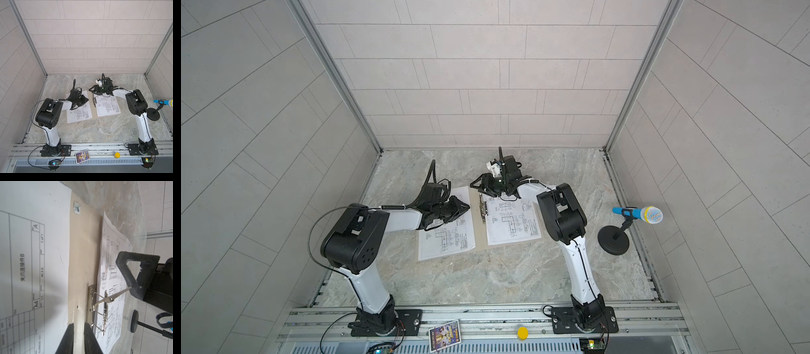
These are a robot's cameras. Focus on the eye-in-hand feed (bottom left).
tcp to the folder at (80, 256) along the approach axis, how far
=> about 6.4 centimeters
